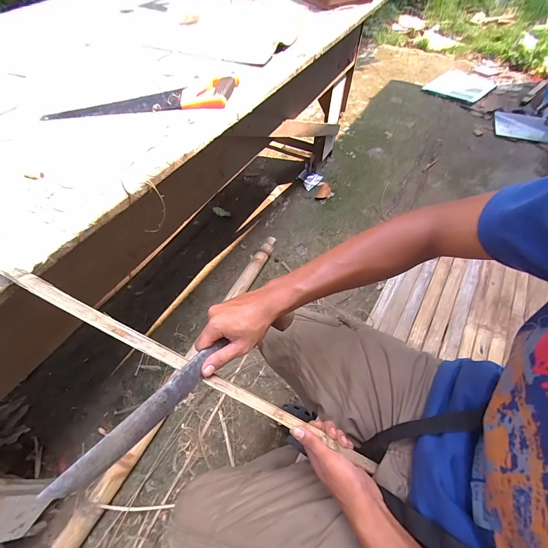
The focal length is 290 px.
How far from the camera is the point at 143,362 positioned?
1.028 meters

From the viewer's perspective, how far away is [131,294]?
1.204 m

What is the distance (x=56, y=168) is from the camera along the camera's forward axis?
0.520m

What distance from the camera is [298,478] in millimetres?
434

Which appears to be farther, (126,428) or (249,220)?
(249,220)

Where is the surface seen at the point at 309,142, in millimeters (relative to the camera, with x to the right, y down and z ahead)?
(210, -785, 1738)

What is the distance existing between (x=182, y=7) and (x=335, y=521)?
4.849 feet

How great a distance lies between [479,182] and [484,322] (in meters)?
1.359

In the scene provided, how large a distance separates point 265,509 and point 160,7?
1.571 meters

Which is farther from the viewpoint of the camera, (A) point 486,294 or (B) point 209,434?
(B) point 209,434

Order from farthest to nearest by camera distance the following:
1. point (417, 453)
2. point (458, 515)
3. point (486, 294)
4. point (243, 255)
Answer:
point (243, 255) > point (486, 294) > point (417, 453) > point (458, 515)

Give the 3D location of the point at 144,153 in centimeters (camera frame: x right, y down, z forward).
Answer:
(-24.3, -22.6, 54.4)

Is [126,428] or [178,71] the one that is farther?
[178,71]

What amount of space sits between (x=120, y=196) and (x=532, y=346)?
0.571 m

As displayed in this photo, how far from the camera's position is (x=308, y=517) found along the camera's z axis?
383mm

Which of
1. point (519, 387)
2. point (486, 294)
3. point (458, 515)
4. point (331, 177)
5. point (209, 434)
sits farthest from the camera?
point (331, 177)

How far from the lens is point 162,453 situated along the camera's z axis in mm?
890

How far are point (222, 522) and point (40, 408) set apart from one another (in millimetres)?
912

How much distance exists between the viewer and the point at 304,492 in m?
0.411

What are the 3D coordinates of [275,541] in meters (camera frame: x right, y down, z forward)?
(0.002, 0.340, 0.370)

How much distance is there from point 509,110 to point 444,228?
2.564 m

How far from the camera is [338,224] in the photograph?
146.4 cm

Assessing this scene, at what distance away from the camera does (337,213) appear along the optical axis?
146.8cm
